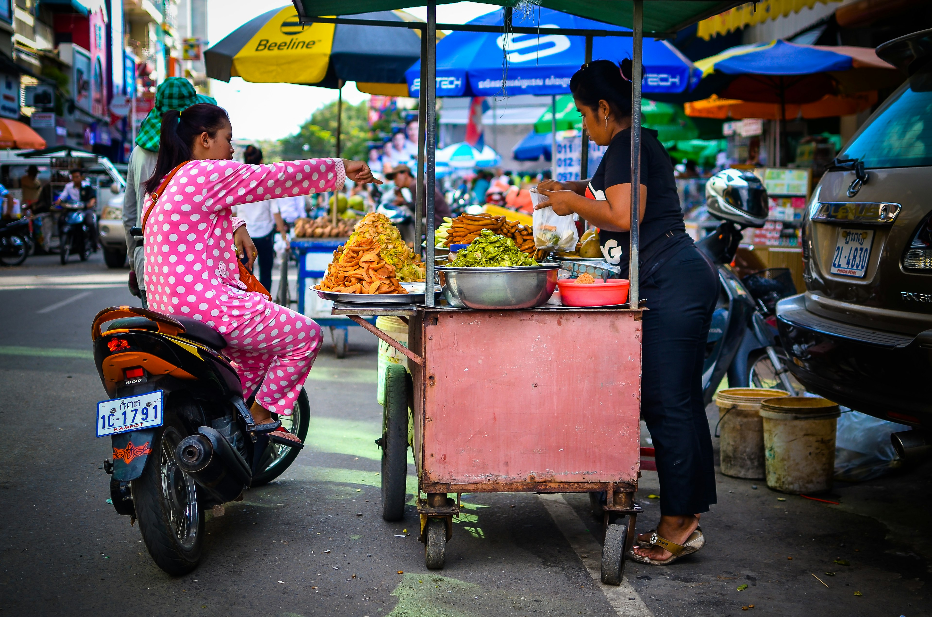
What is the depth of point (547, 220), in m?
4.004
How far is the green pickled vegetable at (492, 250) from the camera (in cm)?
331.6
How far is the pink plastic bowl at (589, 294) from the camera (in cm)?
324.0
